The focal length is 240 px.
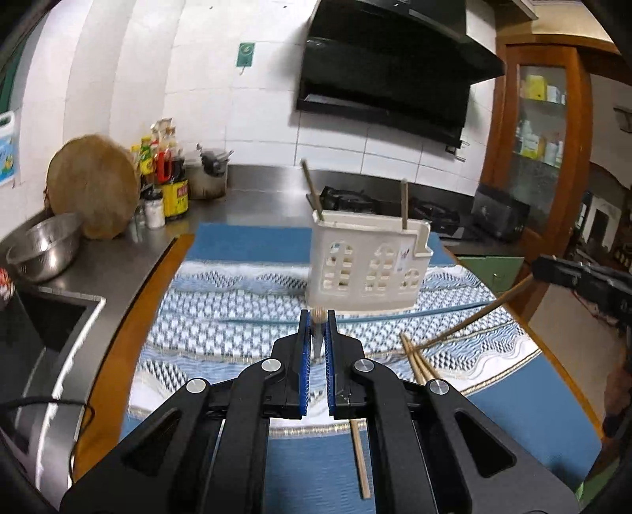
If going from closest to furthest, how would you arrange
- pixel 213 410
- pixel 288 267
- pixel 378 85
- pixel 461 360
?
pixel 213 410
pixel 461 360
pixel 288 267
pixel 378 85

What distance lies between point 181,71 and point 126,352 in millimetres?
1132

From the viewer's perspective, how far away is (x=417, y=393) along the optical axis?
0.068 metres

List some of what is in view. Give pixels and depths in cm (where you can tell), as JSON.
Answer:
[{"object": "white slotted utensil holder", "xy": [367, 265], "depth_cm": 34.0}, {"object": "wooden chopstick", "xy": [318, 314]}, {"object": "patterned cloth", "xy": [221, 316], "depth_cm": 33.0}]

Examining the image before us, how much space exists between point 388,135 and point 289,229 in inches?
32.03

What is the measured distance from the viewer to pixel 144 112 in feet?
2.096

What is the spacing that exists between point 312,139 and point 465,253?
0.818 metres

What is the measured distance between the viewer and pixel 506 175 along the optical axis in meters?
1.104

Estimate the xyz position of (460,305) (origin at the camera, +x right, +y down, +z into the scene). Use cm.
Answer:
(27.8, 9.7, 41.4)

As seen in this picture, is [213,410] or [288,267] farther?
[288,267]

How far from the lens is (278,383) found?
75 mm

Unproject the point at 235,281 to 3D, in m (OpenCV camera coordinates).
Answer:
(-0.146, 0.045, 0.412)

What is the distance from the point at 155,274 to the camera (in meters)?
0.407

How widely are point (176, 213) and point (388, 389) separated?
30.78 inches

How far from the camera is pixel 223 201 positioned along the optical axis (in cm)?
87.4

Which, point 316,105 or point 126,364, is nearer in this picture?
point 126,364

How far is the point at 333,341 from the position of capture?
0.095 m

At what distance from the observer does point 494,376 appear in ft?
0.883
